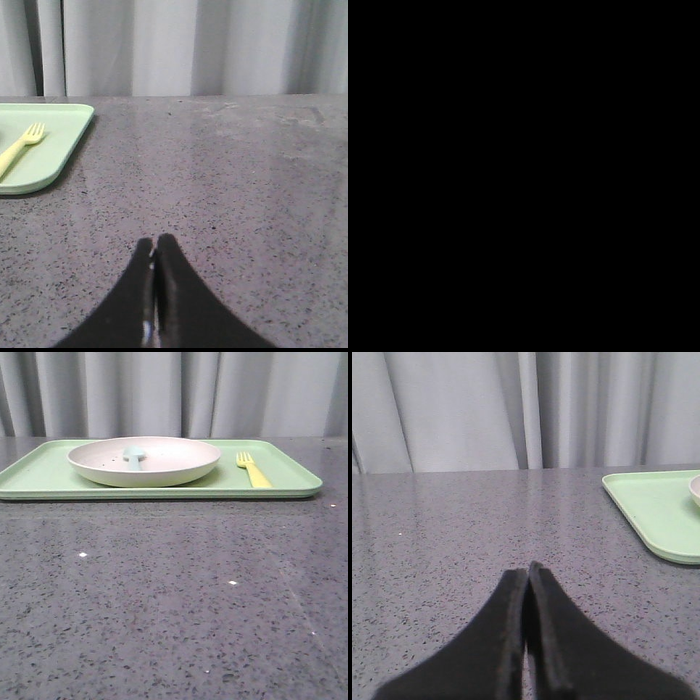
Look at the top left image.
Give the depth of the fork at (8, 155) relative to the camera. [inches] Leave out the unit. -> 14.7
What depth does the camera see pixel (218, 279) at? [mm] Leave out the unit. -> 230
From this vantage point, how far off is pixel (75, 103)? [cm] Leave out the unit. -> 60.8
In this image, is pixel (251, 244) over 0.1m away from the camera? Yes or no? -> yes
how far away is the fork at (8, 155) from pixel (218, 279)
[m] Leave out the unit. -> 0.265
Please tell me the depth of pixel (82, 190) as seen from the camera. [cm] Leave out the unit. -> 32.9
